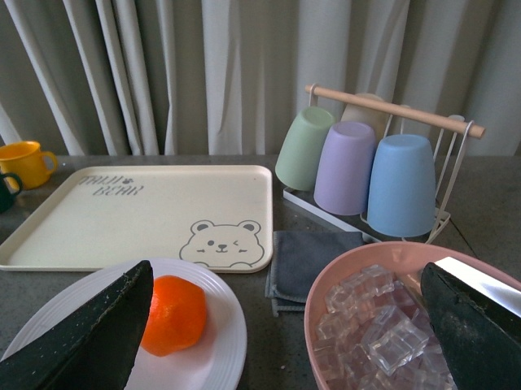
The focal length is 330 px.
(1) how far do the fingers have to go forward to get to the folded grey cloth at (301, 252)
A: 1116 mm
B: 259 mm
C: 2315 mm
D: 538 mm
Solution: B
(2) Do we move right or left to line up with the folded grey cloth at (301, 252)?
A: left
B: right
Solution: B
